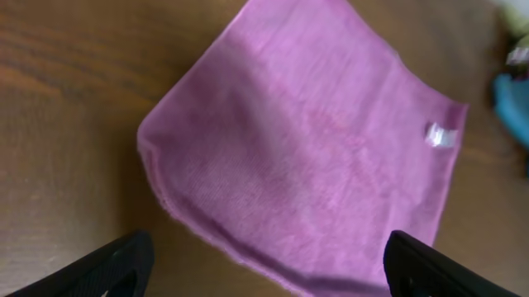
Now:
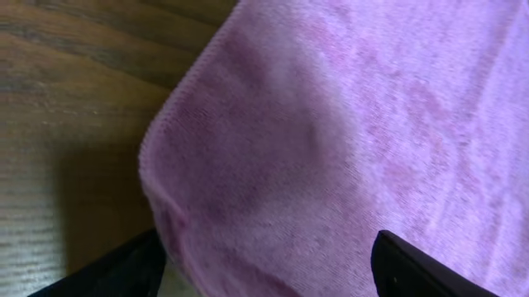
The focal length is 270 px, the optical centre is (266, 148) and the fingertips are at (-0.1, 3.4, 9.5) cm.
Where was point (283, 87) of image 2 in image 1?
[224, 104]
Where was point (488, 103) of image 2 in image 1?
[376, 125]
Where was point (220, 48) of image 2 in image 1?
[186, 81]
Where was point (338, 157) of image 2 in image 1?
[259, 149]
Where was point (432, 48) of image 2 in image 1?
[330, 87]
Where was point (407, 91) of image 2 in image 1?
[311, 113]
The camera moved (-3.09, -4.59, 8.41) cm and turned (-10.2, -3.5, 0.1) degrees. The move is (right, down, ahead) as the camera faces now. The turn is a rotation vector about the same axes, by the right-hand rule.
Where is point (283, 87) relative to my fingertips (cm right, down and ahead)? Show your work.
Match in image 1: (224, 104)
Lens distortion: small
Without the rotation = (224, 104) rotated by (10.2, 3.5, -0.1) degrees = (239, 53)
Disparity in x = 239 − 283 = -44 px
Pixels from centre = 239 − 266 = -27 px
Depth = (focal length × move right − pixels from centre × move ahead) / disparity = (270 × (-3.09) − (-27) × 8.41) / (-44) = (-834.3 − (-227.07)) / (-44) = -607.23 / (-44) = 13.8 cm
Right of the camera = (x − centre x) × depth / focal length = (283 − 266) × 13.8 / 270 = 0.9 cm
Down from the camera = (y − centre y) × depth / focal length = (87 − 148) × 13.8 / 270 = -3.1 cm
From the fingertips = (right, down, depth) − fingertips = (0.9, -3.1, 13.8) − (-0.1, 3.4, 9.5) = (1.0, -6.5, 4.3) cm
Between the fingers? no
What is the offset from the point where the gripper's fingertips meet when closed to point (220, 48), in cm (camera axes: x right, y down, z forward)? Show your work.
Match in image 1: (186, 81)
Lens distortion: small
Without the rotation = (186, 81) rotated by (10.2, 3.5, -0.1) degrees = (199, 29)
Disparity in x = 199 − 220 = -21 px
Pixels from centre = 199 − 266 = -67 px
Depth = (focal length × move right − pixels from centre × move ahead) / disparity = (270 × (-3.09) − (-67) × 8.41) / (-21) = (-834.3 − (-563.47)) / (-21) = -270.83 / (-21) = 12.9 cm
Right of the camera = (x − centre x) × depth / focal length = (220 − 266) × 12.9 / 270 = -2.2 cm
Down from the camera = (y − centre y) × depth / focal length = (48 − 148) × 12.9 / 270 = -4.8 cm
From the fingertips = (right, down, depth) − fingertips = (-2.2, -4.8, 12.9) − (-0.1, 3.4, 9.5) = (-2.1, -8.2, 3.4) cm
Between the fingers? no
